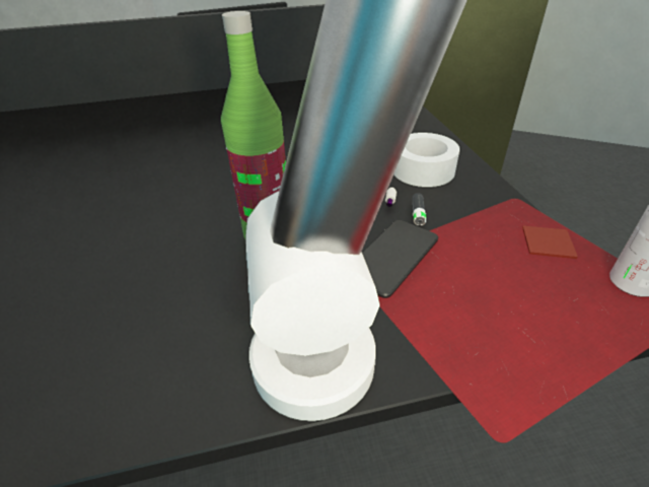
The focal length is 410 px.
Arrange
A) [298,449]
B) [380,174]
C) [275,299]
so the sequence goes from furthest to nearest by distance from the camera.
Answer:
[298,449]
[275,299]
[380,174]

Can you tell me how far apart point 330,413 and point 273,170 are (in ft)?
1.000

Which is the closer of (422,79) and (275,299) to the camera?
(422,79)

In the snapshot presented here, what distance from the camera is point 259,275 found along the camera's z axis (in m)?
0.314

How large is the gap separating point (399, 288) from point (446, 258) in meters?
0.094

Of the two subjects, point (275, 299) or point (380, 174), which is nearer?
point (380, 174)

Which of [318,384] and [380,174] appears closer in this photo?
[380,174]

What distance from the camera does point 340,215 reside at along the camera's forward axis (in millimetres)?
285

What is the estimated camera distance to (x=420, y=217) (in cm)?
63.2

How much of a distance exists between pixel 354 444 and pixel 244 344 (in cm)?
80.1

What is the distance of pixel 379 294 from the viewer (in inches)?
20.63

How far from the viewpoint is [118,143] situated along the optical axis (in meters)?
0.899

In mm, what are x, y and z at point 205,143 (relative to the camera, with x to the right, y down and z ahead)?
(-256, -215, 886)

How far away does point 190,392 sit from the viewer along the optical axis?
433 mm

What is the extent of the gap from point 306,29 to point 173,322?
0.911 metres

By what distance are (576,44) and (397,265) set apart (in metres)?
2.357

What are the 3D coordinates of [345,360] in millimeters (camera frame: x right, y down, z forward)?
(21, 118, 416)

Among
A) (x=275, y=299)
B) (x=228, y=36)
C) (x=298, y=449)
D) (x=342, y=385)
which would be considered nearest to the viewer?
(x=275, y=299)

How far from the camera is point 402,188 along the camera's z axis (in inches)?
28.60

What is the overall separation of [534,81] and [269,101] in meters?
2.427

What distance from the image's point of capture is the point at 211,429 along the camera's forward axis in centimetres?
40.1

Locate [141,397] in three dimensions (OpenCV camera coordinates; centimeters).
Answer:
(-19.1, 16.0, 43.0)

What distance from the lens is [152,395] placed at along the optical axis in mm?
431
